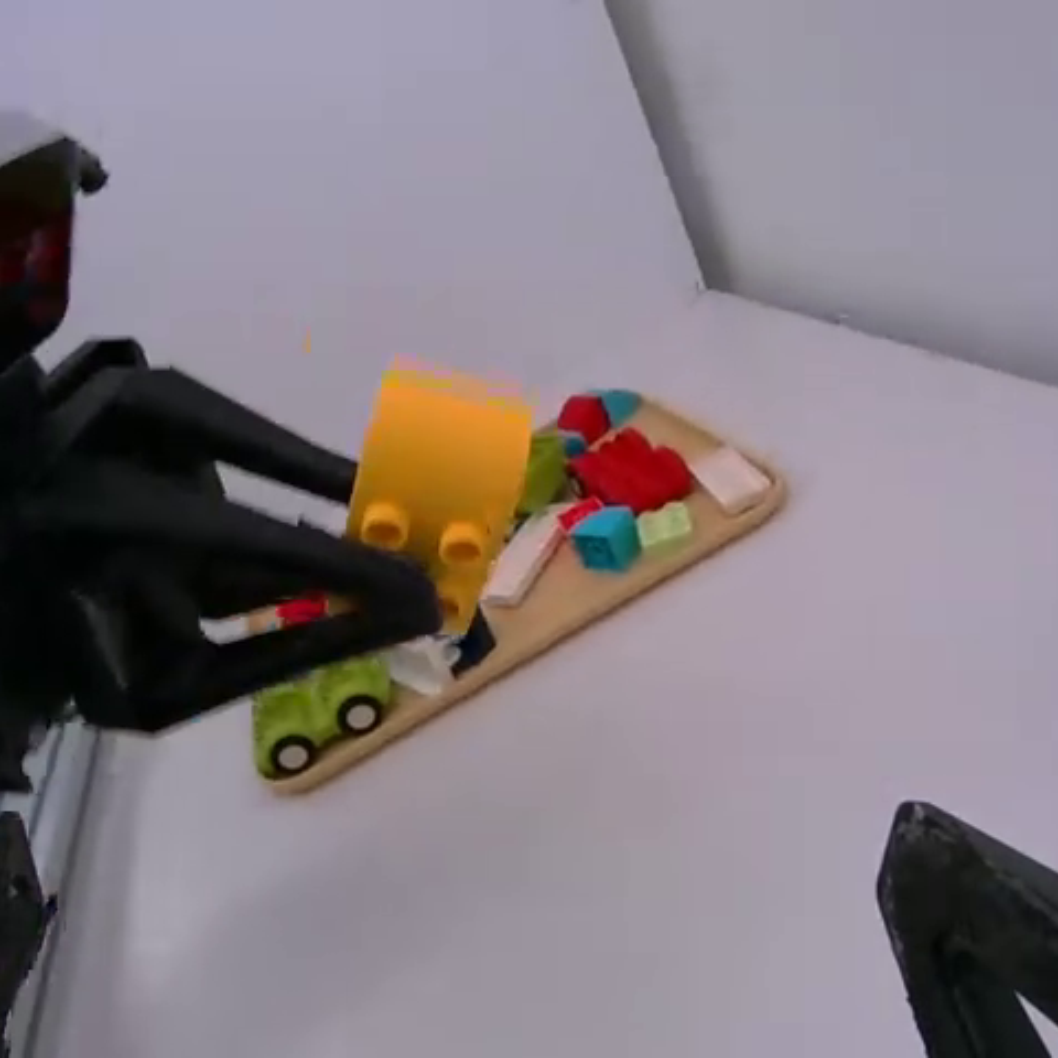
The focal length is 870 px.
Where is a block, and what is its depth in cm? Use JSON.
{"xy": [441, 472], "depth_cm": 17.1}
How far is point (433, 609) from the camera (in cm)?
18.3
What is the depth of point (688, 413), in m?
0.686
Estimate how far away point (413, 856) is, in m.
0.440
